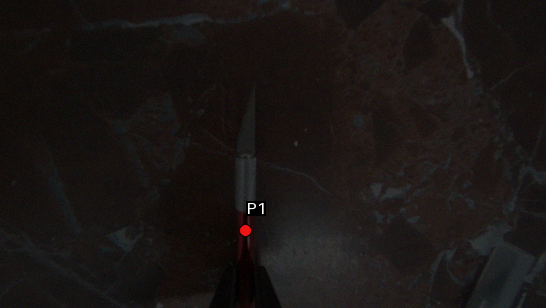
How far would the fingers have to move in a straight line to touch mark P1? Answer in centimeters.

2.3 centimetres

